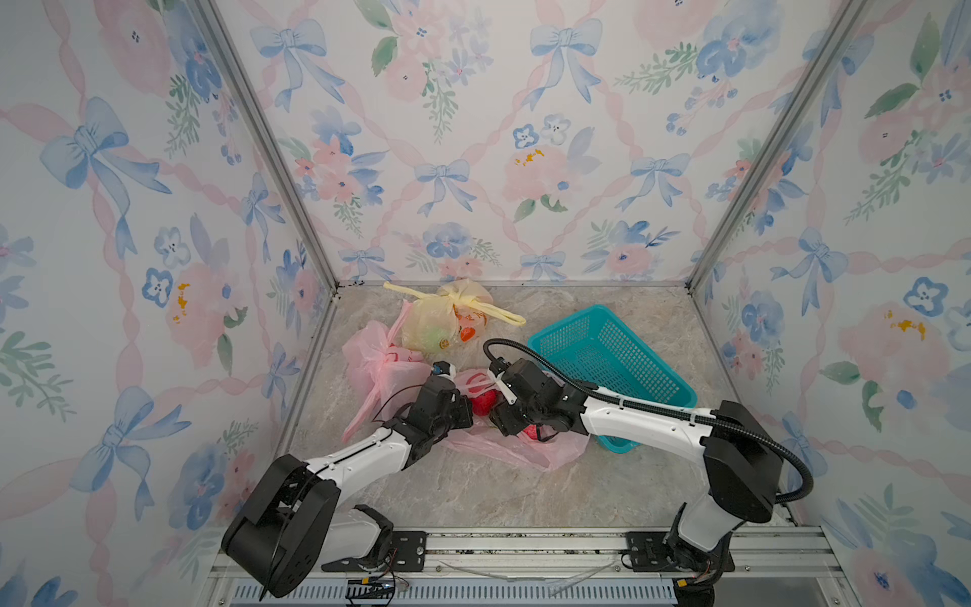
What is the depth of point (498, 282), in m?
1.27
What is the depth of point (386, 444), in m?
0.59
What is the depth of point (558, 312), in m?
1.17
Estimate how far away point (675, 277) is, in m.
1.27
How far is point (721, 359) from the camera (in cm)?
111.4
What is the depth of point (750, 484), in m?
0.44
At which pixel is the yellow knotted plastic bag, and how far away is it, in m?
(457, 313), 1.044 m
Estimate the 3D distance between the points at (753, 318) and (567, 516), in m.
0.70
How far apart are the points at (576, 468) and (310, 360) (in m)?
0.80
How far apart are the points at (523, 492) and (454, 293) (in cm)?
52.6
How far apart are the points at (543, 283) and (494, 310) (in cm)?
30.8
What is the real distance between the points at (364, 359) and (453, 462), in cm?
31.5
